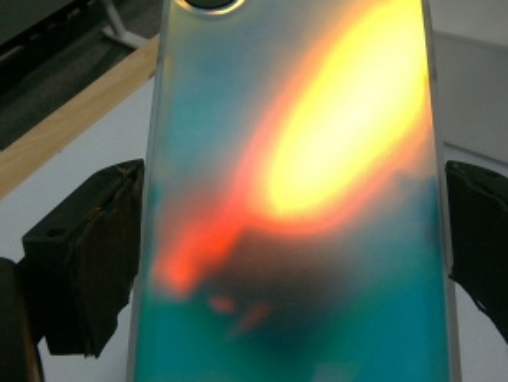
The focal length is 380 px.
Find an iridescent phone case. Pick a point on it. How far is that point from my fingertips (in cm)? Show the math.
Where the fingertips would meet: pixel (289, 196), depth: about 11.4 cm
Iridescent phone case: pixel (290, 286), depth: about 7.9 cm
Ahead = object depth - fingertip depth = 7.9 - 11.4 = -3.5 cm
Right of the fingertips: about -0.2 cm
Down from the fingertips: about 1.6 cm
Straight-line distance = sqrt(ahead^2 + right^2 + down^2) = sqrt((-3.5)^2 + (-0.2)^2 + 1.6^2) = 3.9 cm
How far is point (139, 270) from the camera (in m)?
0.082
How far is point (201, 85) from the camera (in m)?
0.090
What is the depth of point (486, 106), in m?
0.235
